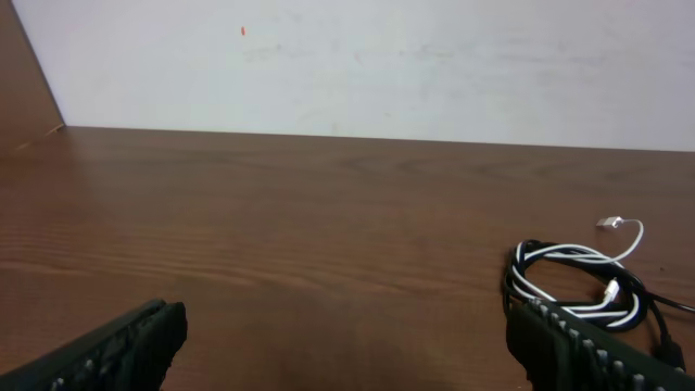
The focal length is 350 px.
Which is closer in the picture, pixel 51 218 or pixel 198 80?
pixel 51 218

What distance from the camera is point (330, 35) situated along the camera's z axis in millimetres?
527

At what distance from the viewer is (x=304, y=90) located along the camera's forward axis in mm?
574

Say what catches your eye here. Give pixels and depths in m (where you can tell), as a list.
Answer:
- pale wall [358,65]: 0.547 m
- cables [520,281]

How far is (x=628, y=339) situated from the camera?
27.7 centimetres

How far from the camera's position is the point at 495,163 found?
537 mm

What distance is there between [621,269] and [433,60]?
370 millimetres

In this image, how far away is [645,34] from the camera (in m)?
0.501

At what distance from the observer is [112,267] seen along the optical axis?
33.5cm

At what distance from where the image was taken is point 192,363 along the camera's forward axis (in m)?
0.255

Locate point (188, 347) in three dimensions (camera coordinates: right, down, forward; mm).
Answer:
(-123, 115, 267)

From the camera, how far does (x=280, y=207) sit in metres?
0.426

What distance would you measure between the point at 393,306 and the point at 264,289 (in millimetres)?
116

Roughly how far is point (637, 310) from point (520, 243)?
0.104 m

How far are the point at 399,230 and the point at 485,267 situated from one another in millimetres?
97

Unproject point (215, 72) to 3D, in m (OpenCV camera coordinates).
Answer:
(-0.217, -0.200, 0.567)

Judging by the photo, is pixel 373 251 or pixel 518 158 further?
pixel 518 158

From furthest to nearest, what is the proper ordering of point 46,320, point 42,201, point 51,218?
point 42,201 → point 51,218 → point 46,320
